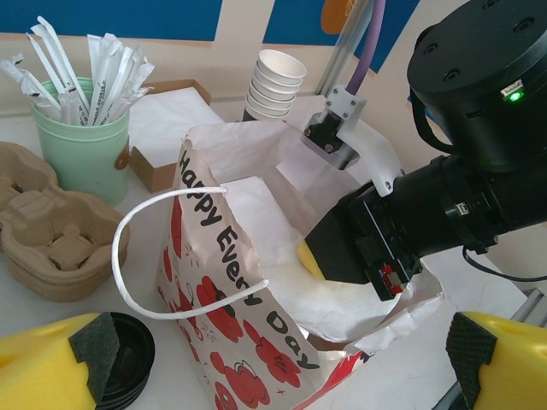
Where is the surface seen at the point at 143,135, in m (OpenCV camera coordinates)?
(-0.221, -0.117, 0.566)

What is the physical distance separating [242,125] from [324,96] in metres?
0.78

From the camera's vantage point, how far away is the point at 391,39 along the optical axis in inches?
32.53

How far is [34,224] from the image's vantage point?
36.0 centimetres

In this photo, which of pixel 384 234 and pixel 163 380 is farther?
pixel 163 380

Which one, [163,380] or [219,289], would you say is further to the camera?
[163,380]

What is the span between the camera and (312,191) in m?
0.32

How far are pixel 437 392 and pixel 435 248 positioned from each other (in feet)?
1.26

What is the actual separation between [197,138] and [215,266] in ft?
0.34

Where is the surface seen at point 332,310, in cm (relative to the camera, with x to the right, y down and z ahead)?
(4.3, 7.8, 24.7)

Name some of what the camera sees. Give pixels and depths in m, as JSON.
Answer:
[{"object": "red-and-white paper bag", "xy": [214, 329], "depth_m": 0.280}]

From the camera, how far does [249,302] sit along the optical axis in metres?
0.22

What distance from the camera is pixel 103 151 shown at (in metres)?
0.42

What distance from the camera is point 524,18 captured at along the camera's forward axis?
0.12 meters

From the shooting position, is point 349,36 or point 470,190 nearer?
point 470,190

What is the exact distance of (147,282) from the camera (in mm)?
446

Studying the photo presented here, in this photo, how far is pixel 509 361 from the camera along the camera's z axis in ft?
0.23

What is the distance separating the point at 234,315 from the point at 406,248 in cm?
12.7
